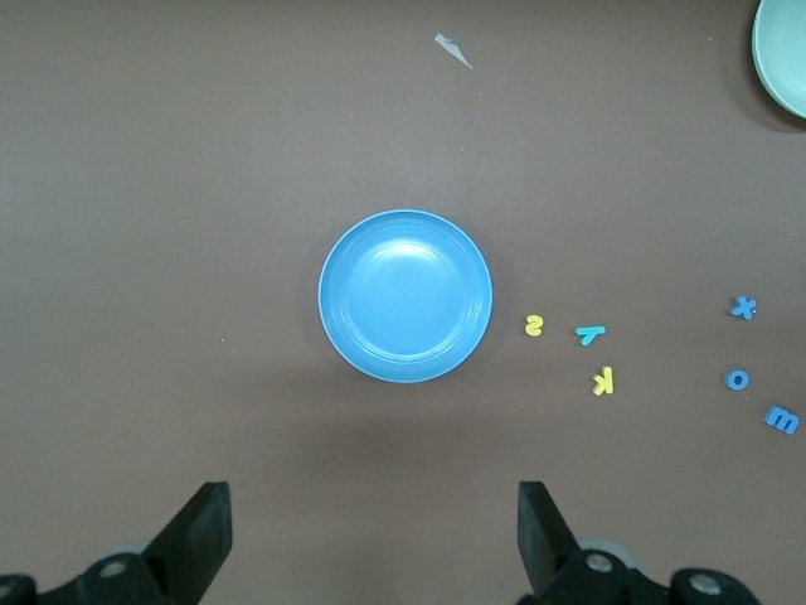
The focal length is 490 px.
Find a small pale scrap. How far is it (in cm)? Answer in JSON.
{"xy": [446, 43], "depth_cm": 55.4}
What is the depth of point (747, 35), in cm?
55.8
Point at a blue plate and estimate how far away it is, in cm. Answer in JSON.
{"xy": [404, 282], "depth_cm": 57.2}
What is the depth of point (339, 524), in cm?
60.7
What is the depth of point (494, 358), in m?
0.59
